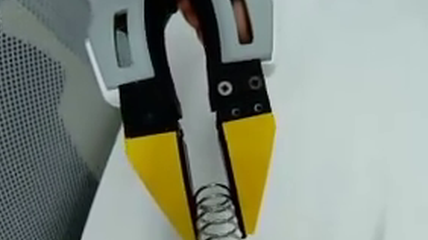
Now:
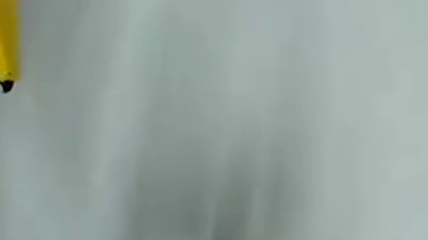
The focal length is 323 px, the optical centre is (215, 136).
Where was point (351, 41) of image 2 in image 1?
[423, 144]
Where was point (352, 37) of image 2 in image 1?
[424, 142]
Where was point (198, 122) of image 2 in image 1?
[347, 181]
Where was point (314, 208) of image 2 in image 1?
[400, 234]
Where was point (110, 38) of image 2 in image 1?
[297, 123]
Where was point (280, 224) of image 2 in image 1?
out of view
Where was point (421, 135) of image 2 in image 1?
out of view
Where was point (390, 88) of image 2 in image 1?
out of view
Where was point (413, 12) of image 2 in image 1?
out of view
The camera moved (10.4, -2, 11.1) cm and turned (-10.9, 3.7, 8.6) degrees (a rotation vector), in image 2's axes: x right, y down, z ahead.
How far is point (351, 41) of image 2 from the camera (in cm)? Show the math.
Same point in image 1: (423, 144)
Lens distortion: too large to triangulate
Estimated depth ≈ 15.8 cm
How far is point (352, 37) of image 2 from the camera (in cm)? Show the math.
Same point in image 1: (424, 142)
Lens distortion: too large to triangulate
Estimated depth ≈ 15.9 cm
